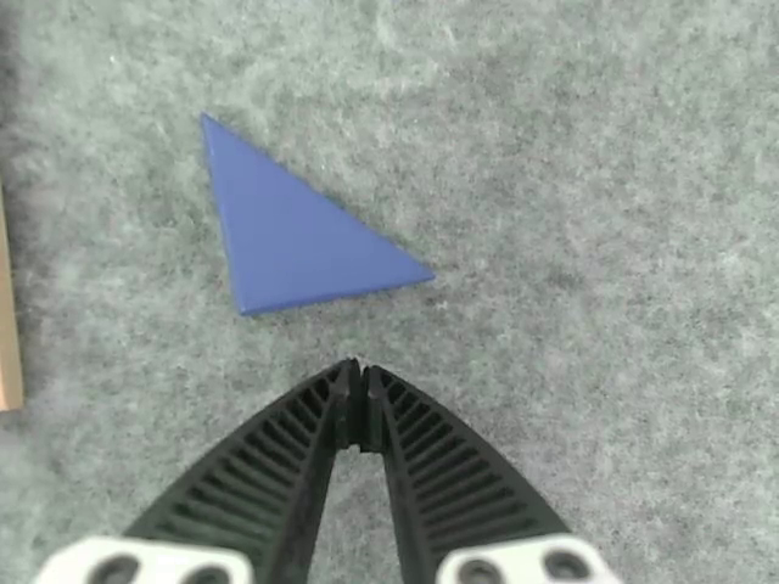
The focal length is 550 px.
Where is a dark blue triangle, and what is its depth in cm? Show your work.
Position in the image: (285, 243)
Endpoints: (240, 309), (319, 194)
Size in pixels = sqrt((319 - 240)^2 + (309 - 194)^2) = 140 px
True size ≈ 3.2 cm
Distance = focal length * true size / size in pixels = 550 * 3.2 / 140 = 12.6 cm
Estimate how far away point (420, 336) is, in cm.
14.1
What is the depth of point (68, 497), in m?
0.125
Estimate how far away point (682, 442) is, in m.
0.151
